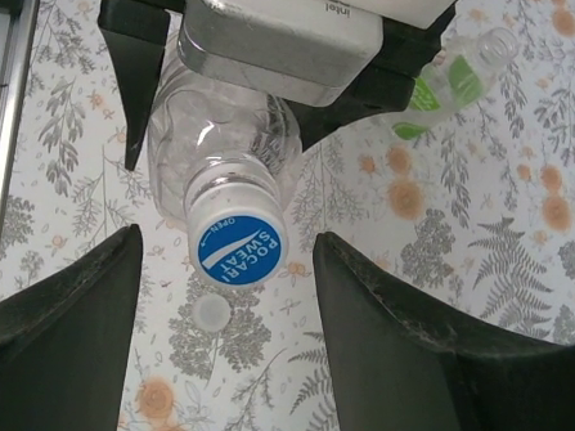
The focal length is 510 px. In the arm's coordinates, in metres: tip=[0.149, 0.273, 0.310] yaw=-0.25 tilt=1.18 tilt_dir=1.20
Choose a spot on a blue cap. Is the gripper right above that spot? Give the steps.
Blue cap: at (237, 234)
Going straight down, the gripper lands at: (226, 241)
Error right in the image ≈ 0.001 m
Error up in the image ≈ 0.001 m
Image right, in the arm's axes = (cos(yaw), sin(yaw)) = (cos(-0.25), sin(-0.25)) = (0.969, -0.247)
Image up, in the arm's axes = (-sin(yaw), cos(yaw)) = (0.247, 0.969)
Move = error right * image right + error up * image up = 0.001 * (0.969, -0.247) + 0.001 * (0.247, 0.969) = (0.001, 0.001) m
Target = tip + move = (0.149, 0.273) + (0.001, 0.001) = (0.150, 0.274) m
Distance to move = sqrt(0.001^2 + 0.001^2) = 0.001 m
Lined up (within 0.02 m)? 0.001 < 0.02, so yes
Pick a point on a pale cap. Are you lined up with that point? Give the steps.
Pale cap: at (211, 314)
Going straight down, the gripper lands at: (226, 241)
Error right in the image ≈ 0.068 m, ignoring height (the point only appears left of the landing spot because of the viewpoint)
Error up in the image ≈ -0.012 m
Image right, in the arm's axes = (cos(yaw), sin(yaw)) = (cos(-0.25), sin(-0.25)) = (0.969, -0.247)
Image up, in the arm's axes = (-sin(yaw), cos(yaw)) = (0.247, 0.969)
Move = error right * image right + error up * image up = 0.068 * (0.969, -0.247) + (-0.012) * (0.247, 0.969) = (0.063, -0.028) m
Target = tip + move = (0.149, 0.273) + (0.063, -0.028) = (0.212, 0.245) m
Distance to move = sqrt(0.063^2 + (-0.028)^2) = 0.069 m
Lined up (within 0.02 m)? 0.069 >= 0.02, so no
